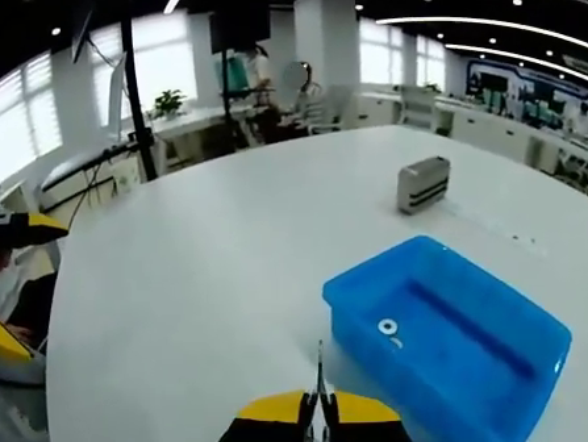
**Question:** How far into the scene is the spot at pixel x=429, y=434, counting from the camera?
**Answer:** That's 4.9 inches.

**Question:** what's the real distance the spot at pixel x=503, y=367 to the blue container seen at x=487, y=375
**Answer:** ~0.7 inches

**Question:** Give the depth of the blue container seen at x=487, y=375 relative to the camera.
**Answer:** About 5.9 inches.

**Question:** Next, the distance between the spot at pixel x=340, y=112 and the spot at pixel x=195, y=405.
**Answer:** It comes to 91.7 inches.

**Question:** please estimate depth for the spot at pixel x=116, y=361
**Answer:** Its depth is about 7.6 inches.

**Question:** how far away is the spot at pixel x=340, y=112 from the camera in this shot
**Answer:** Its depth is about 86.3 inches.

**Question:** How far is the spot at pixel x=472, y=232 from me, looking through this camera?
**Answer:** 12.9 inches or so.

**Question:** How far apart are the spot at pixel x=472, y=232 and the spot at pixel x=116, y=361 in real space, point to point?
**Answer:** Around 17.6 inches, point to point.

